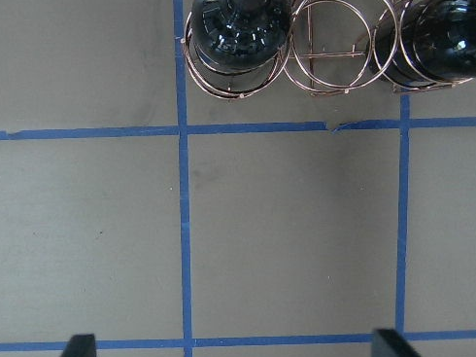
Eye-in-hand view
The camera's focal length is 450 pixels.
Would you say the bottle at (241, 7) is left or right of the gripper?
right

In image space from the wrist cam, does the gripper go up or down toward the bottle at (241, 7)?
up

Please estimate how far the bottle at (241, 7) lies ahead of the gripper tips along its pointing axis. Measure in inches. Number only.
4.8

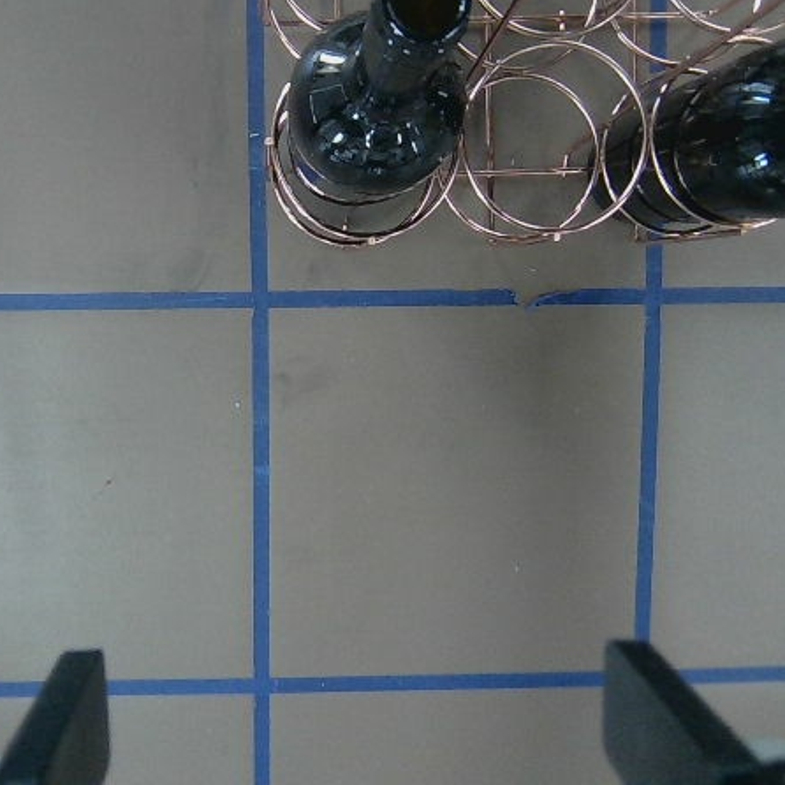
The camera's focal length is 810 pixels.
Would you say the bottle at (377, 90) is left or right of the gripper?
right

In image space from the wrist cam, does the gripper go up or down toward the bottle at (377, 90)?
up

Please estimate how far the bottle at (377, 90) lies ahead of the gripper tips along its pointing axis. Measure in inches. Number only.
5.3

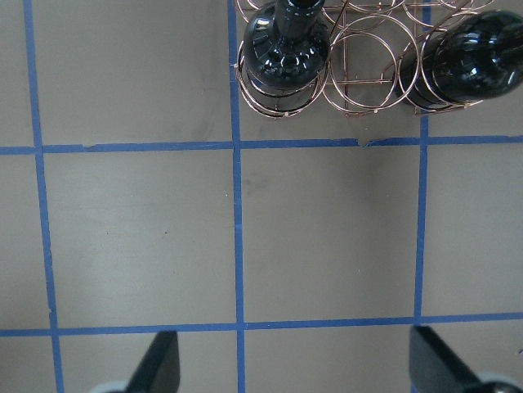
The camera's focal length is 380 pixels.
In image space from the wrist cam, does the gripper go up or down toward the bottle at (286, 37)?
up

Please estimate how far the bottle at (286, 37) lies ahead of the gripper tips along its pointing axis. Measure in inches. Number only.
4.8

